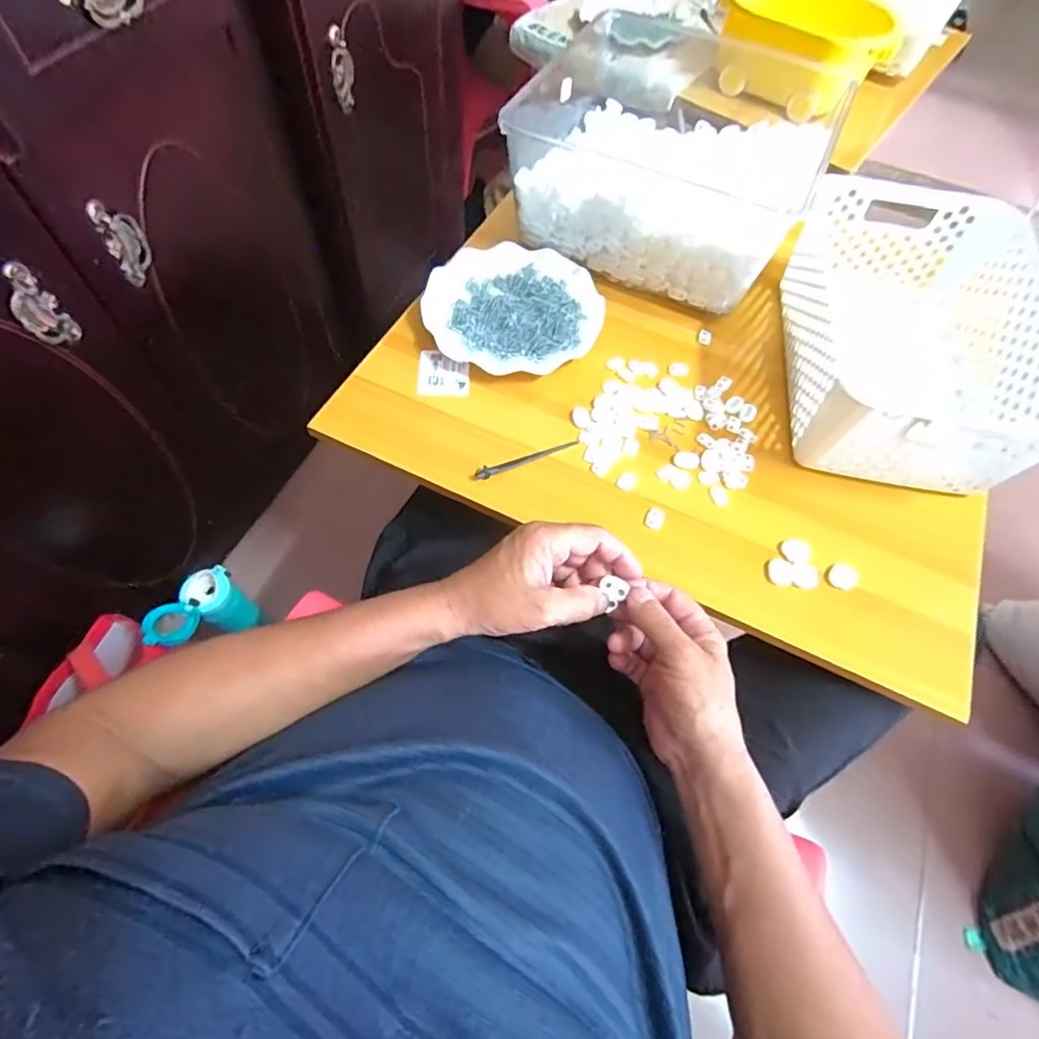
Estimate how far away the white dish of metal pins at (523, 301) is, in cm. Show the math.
Opposite edges: (419, 308), (605, 308)
Physical size ≈ 19.5 cm
Size in the image = 605 - 419 = 186 px
Focal length ≈ 570 px
Depth = focal length · physical size / size in the image = 570 · 19.5 / 186 = 59.8 cm
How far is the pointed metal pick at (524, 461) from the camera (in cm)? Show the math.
Opposite edges: (473, 479), (578, 440)
Physical size ≈ 10.3 cm
Size in the image = √((578 - 473)² + (479 - 440)²) = 112 px
Depth = focal length · physical size / size in the image = 570 · 10.3 / 112 = 52.4 cm
